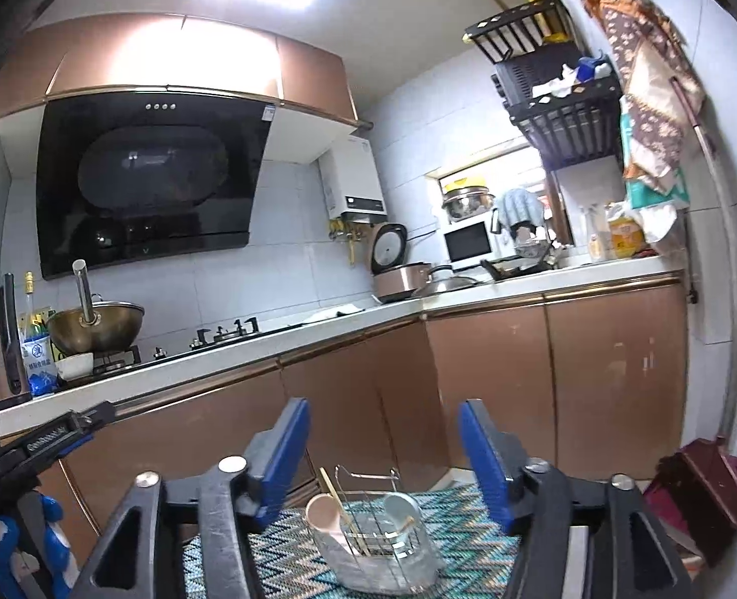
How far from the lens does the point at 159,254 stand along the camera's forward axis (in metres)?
0.952

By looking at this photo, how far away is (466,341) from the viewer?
100.6 cm

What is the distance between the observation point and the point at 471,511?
386mm

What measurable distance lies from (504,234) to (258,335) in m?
1.011

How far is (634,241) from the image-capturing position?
87.1 centimetres

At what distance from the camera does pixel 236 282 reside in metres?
1.211

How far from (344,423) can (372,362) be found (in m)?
0.201

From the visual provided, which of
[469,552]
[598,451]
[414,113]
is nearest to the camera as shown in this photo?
[469,552]

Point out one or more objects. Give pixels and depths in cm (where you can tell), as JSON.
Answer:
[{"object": "blue zigzag-patterned mat", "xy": [297, 580], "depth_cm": 29.8}, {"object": "clear plastic-wrapped wire utensil basket", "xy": [378, 560]}, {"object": "white spoon", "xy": [400, 507], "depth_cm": 28.4}, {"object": "pale pink plastic spoon", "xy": [323, 517], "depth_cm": 30.8}]

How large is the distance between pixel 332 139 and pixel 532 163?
0.995 m

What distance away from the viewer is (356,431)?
31.96 inches

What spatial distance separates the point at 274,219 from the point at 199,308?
0.551m

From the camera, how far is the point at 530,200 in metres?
1.106

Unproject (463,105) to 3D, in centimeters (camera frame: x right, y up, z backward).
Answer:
(50.3, 108.9, -142.2)

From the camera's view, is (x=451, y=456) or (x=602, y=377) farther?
(x=451, y=456)

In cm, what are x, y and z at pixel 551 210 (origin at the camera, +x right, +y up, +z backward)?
(79.8, 41.1, -115.6)

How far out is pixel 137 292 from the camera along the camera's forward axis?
914 millimetres

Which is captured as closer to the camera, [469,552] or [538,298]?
[469,552]
